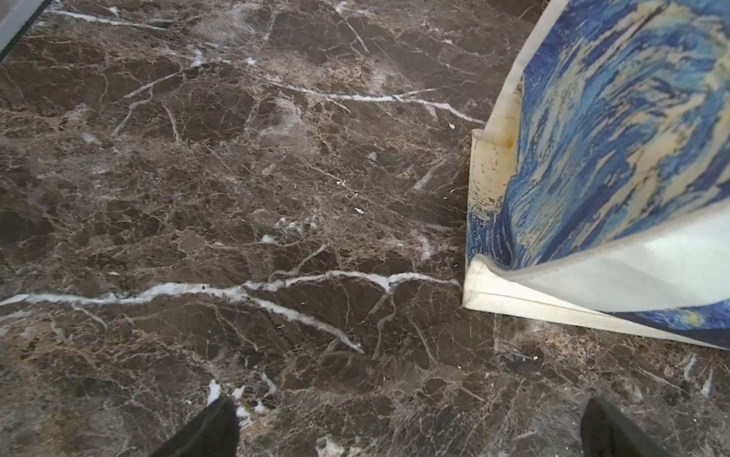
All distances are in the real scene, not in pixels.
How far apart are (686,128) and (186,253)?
0.903 feet

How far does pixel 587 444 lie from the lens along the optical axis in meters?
0.086

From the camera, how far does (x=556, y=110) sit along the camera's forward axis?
17.4cm

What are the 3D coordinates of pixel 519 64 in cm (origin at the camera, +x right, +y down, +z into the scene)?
(11.0, -10.8, 22.8)

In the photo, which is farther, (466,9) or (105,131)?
(466,9)

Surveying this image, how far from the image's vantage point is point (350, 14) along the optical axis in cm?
35.5

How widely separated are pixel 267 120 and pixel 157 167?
0.284 ft

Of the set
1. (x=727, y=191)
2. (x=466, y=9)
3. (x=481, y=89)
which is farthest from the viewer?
(x=466, y=9)

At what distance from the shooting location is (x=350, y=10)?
0.357 metres

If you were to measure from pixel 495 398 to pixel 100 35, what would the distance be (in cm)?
41.4

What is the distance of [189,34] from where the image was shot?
1.070ft

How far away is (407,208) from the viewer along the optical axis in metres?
0.274

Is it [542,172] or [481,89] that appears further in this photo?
[481,89]

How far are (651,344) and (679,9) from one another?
0.238m

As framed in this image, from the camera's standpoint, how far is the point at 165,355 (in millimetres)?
226

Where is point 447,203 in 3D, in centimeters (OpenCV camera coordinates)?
(7.0, -1.9, 27.9)

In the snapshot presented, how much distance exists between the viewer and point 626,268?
0.128 metres

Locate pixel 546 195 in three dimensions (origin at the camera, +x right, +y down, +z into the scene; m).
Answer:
(0.099, -0.017, 0.175)

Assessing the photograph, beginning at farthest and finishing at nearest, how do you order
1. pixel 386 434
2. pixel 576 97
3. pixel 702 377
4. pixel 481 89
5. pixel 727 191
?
1. pixel 481 89
2. pixel 702 377
3. pixel 386 434
4. pixel 576 97
5. pixel 727 191

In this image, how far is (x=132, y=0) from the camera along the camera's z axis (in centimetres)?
33.6

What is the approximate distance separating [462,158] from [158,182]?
0.239 meters

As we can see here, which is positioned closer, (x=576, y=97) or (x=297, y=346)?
(x=576, y=97)

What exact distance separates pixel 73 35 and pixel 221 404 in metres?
0.354
